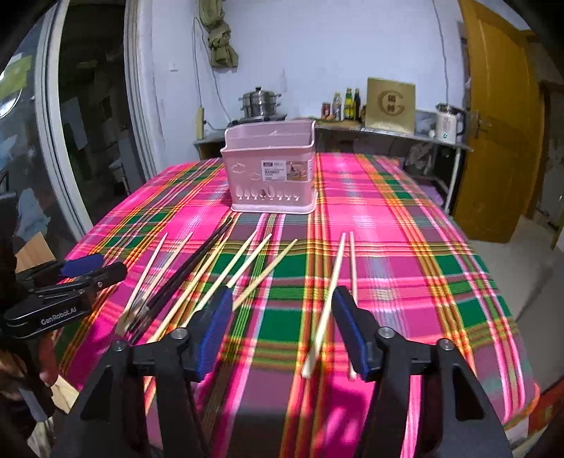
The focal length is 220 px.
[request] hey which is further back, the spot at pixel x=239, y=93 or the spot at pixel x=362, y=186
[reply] The spot at pixel x=239, y=93.
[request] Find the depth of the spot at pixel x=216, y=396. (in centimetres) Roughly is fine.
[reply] 13 centimetres.
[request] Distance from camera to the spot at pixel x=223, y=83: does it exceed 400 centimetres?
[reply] No.
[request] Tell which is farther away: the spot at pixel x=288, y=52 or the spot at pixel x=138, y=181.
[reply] The spot at pixel x=138, y=181.
